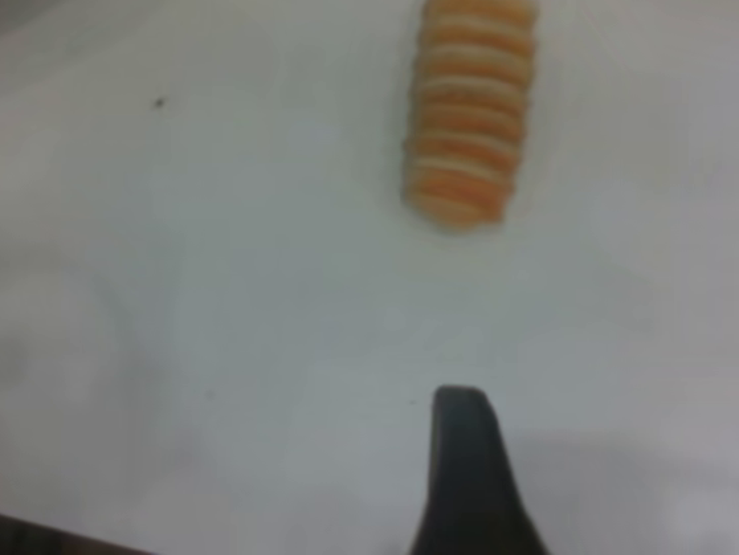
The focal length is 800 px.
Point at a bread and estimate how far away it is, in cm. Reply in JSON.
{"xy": [476, 41], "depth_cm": 42.6}
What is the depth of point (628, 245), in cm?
42.6
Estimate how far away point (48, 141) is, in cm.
48.4
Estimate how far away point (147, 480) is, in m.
0.424
